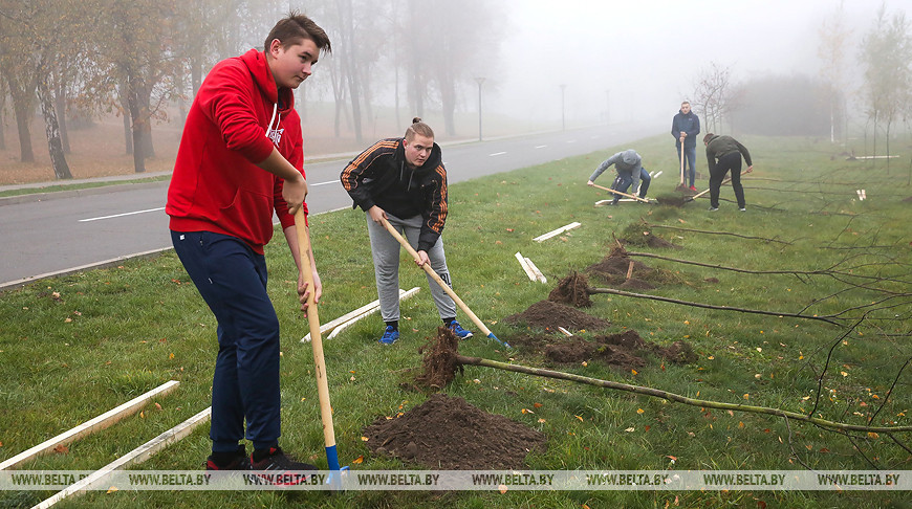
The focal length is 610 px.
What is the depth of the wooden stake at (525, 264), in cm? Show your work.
Endpoints: (516, 252), (534, 281)
Actual size: about 45.4 cm
Apparent size = sqrt((534 - 516)^2 + (281 - 252)^2) = 34 px
Distance = focal length * actual size / apparent size = 610 * 45.4 / 34 = 814.5 cm
